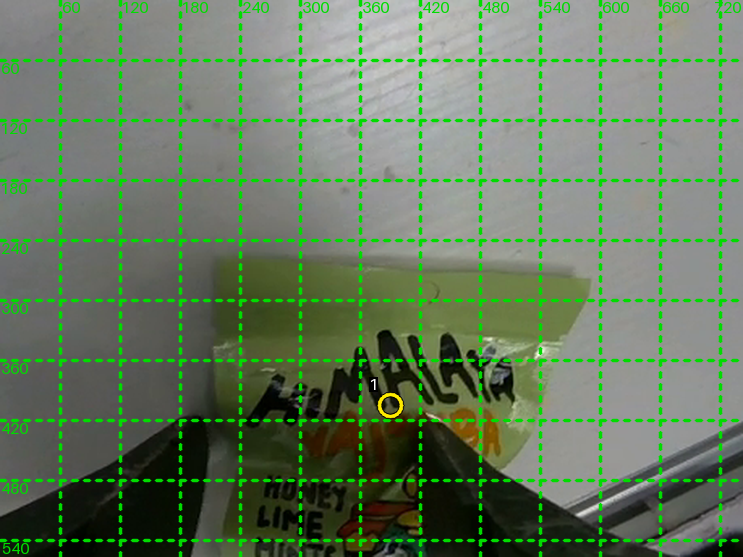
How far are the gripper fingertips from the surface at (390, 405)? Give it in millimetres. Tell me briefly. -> approx 21mm
